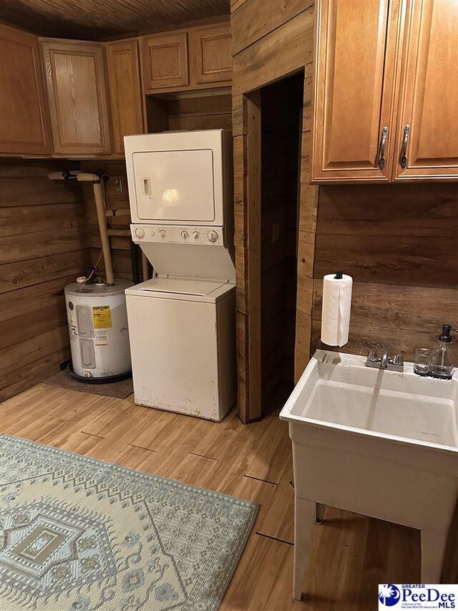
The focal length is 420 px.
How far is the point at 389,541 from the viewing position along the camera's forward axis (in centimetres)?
177

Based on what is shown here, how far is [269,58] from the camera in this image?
6.07ft

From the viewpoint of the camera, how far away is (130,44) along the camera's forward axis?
105 inches

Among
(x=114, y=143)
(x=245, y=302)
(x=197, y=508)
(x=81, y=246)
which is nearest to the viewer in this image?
(x=197, y=508)

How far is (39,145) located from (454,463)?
287 cm

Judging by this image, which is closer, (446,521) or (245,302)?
(446,521)

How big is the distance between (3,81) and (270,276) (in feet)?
6.51

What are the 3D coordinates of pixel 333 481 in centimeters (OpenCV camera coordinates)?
(34, 57, 136)

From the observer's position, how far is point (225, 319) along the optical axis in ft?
8.40

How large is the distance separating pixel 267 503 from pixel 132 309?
1400 mm

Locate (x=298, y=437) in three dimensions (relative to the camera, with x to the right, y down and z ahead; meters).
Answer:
(0.22, 0.42, 1.34)

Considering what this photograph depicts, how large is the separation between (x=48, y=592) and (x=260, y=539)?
33.6 inches

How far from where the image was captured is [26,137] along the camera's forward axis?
105 inches

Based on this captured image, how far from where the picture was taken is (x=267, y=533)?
183 centimetres

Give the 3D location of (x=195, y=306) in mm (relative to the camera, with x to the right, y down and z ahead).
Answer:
(-198, 9, 2488)

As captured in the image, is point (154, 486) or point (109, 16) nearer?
point (154, 486)

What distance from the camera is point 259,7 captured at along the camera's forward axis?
1.83 metres

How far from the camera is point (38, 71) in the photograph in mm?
2666

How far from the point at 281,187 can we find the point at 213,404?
146cm

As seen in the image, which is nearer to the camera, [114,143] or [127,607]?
[127,607]

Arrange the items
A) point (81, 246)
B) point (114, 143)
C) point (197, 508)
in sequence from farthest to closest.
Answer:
point (81, 246) → point (114, 143) → point (197, 508)

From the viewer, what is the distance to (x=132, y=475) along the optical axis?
2178 mm

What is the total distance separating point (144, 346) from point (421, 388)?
172 cm
